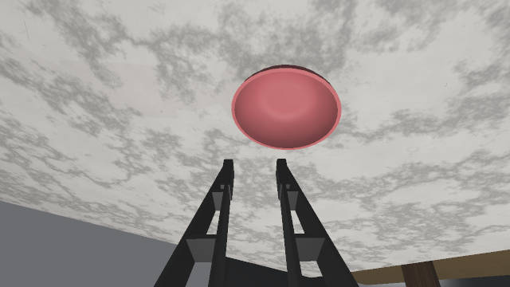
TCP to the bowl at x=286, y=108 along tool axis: 94 mm
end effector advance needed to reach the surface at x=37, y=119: 166 mm
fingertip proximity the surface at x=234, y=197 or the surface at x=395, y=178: the surface at x=395, y=178
